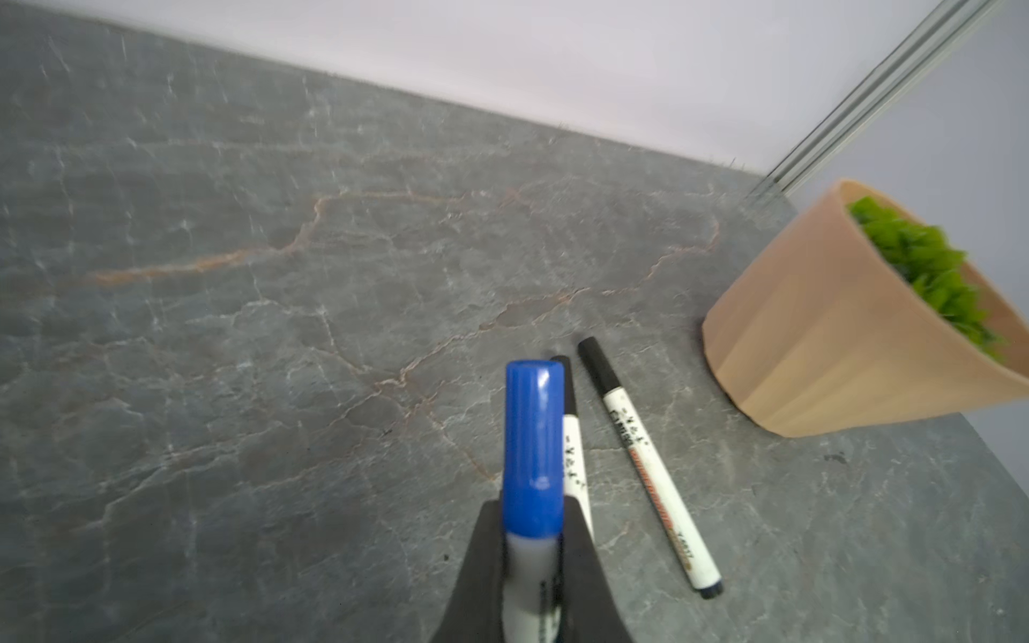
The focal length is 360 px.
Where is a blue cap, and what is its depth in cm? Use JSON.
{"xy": [534, 430], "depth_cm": 7.7}
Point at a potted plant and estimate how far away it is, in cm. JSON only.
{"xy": [830, 349], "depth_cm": 19.6}
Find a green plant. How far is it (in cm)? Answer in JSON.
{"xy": [916, 248], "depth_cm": 18.6}
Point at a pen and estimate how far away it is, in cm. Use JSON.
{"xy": [687, 543], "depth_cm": 18.3}
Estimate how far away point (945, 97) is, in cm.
45.2
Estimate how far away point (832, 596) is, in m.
0.212
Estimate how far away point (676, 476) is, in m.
0.214
